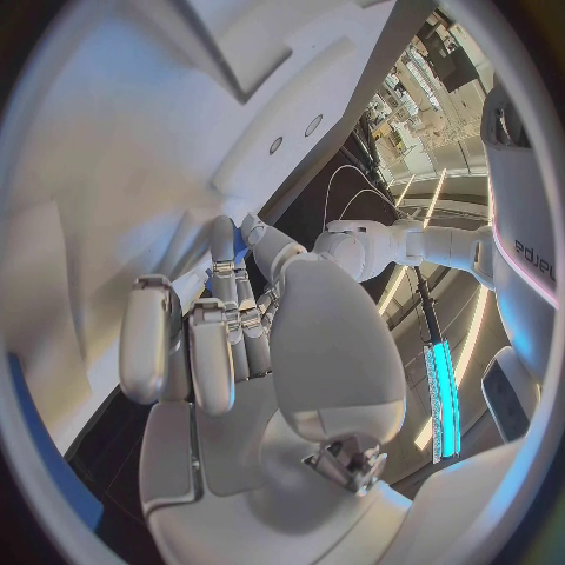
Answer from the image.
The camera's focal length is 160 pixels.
**Let me know the depth of the spot at (372,177).
[a] 551 millimeters
[b] 1181 millimeters**
a

**quick check: the spot at (179,240) or the spot at (353,141) closer to cam?
[a] the spot at (179,240)
[b] the spot at (353,141)**
a

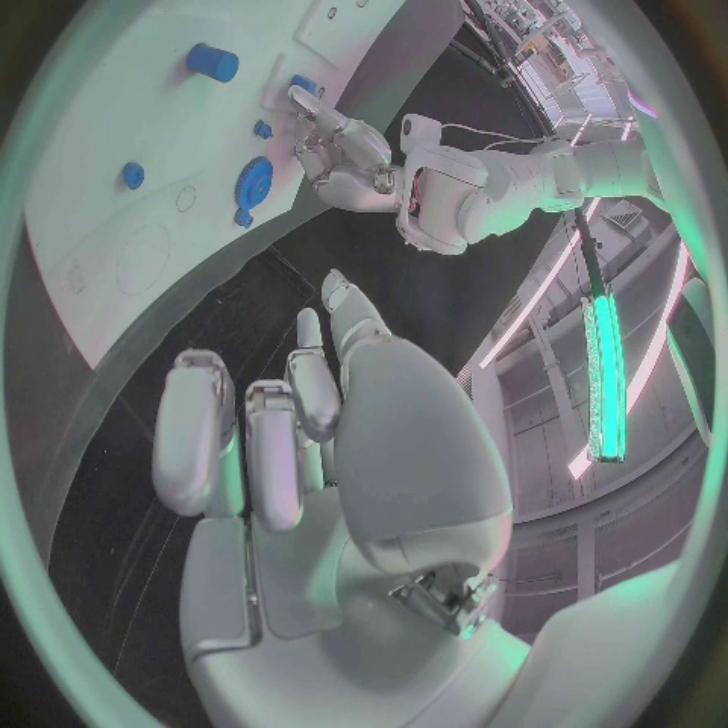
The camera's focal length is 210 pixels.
**Let me know the depth of the spot at (519,451).
[a] 634 millimeters
[b] 2100 millimeters
[c] 348 millimeters
[d] 1154 millimeters**
b

**quick check: the spot at (436,329) or the spot at (352,223) closer to cam?
[a] the spot at (436,329)
[b] the spot at (352,223)**
b

